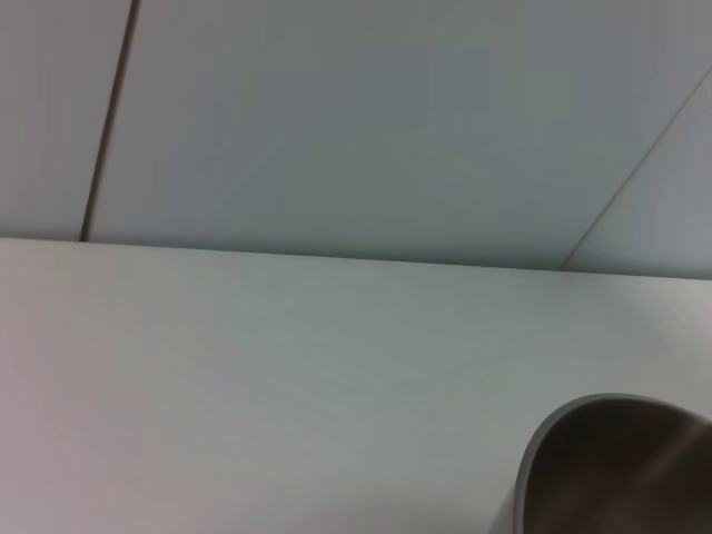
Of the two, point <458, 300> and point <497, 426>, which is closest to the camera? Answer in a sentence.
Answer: Point <497, 426> is in front.
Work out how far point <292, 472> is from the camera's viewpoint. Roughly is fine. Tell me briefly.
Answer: Around 30 cm.
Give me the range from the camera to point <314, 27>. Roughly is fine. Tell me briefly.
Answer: 35 cm from the camera.
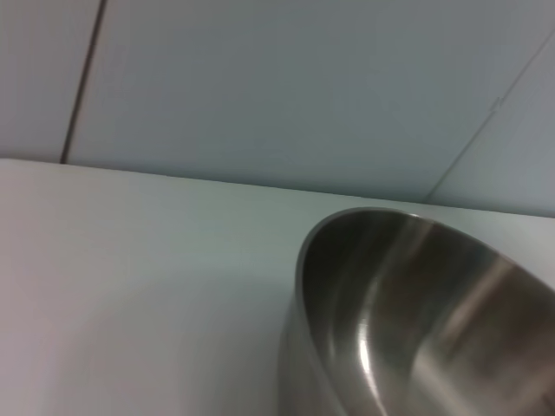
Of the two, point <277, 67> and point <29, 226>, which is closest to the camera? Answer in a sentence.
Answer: Point <29, 226> is in front.
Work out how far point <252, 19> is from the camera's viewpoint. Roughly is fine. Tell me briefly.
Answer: Around 37 cm.
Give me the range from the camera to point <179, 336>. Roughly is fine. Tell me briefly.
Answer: 30 cm from the camera.
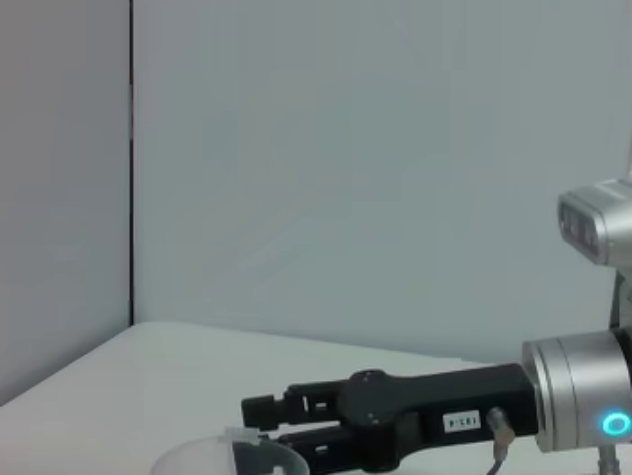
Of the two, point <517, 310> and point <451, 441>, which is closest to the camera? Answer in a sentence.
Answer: Point <451, 441> is in front.
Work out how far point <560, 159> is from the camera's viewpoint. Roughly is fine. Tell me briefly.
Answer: Around 85 cm.
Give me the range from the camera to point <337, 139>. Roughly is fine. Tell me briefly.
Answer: 88 cm from the camera.
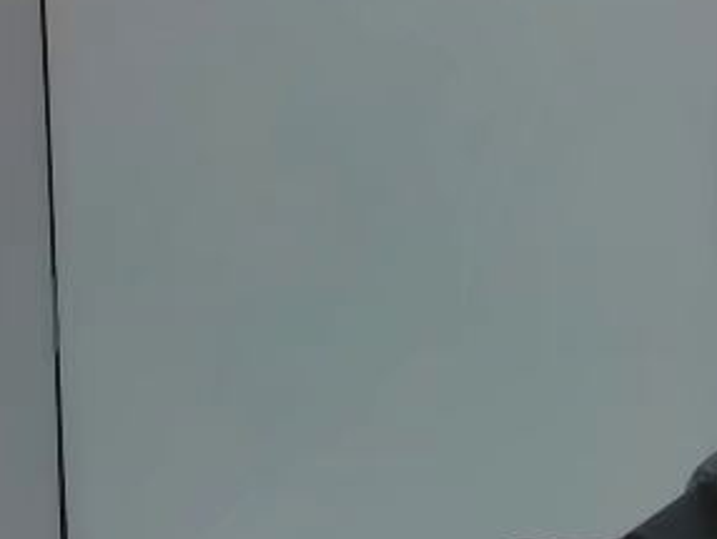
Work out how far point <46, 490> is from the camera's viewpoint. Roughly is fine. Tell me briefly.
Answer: Around 92 cm.
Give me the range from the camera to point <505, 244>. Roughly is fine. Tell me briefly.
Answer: 87 cm from the camera.
